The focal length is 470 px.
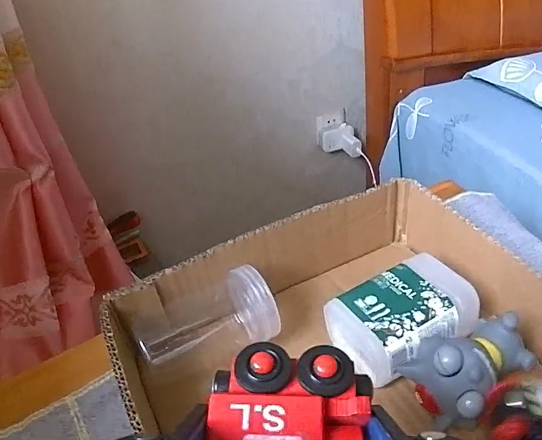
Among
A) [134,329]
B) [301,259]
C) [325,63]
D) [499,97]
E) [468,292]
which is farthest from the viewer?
[325,63]

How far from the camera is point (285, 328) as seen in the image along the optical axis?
0.330m

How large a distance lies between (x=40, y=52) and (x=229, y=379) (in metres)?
0.864

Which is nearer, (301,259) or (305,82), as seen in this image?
(301,259)

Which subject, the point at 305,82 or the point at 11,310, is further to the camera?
the point at 305,82

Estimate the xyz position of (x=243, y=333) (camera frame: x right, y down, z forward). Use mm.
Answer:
(-20, 81, 325)

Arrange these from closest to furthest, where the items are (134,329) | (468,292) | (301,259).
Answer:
(468,292), (134,329), (301,259)

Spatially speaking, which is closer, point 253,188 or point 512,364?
point 512,364

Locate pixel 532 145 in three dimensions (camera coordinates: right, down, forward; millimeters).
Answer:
(482, -159, 768)

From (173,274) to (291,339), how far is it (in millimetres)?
94

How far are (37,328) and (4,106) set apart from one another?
0.309 metres

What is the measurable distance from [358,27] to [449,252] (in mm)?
899

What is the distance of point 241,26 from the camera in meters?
0.957

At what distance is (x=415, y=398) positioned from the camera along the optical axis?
0.261 meters

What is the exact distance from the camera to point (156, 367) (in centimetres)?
30.6

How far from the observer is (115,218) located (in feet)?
3.346

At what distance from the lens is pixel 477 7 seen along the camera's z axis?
96.1cm

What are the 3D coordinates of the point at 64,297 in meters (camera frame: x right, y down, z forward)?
(-0.310, 0.105, 0.641)

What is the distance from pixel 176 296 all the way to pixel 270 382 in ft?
0.622

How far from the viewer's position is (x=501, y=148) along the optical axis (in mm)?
760

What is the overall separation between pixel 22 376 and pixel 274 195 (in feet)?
3.036

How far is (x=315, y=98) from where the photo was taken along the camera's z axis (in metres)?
1.133

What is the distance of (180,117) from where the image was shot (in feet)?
3.253
